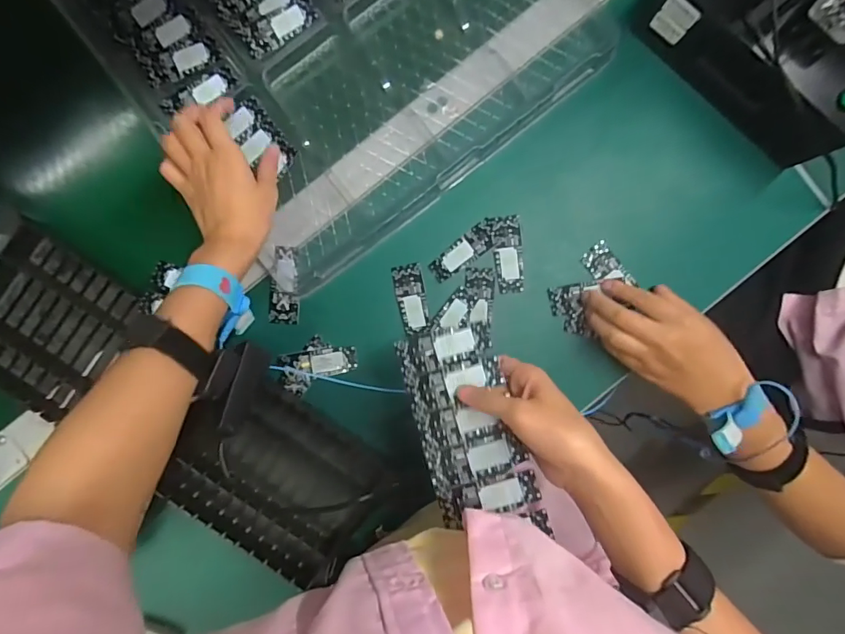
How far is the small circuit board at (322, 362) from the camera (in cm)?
45.6
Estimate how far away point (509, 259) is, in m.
0.455
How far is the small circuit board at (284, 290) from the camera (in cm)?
45.4
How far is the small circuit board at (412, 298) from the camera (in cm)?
45.6
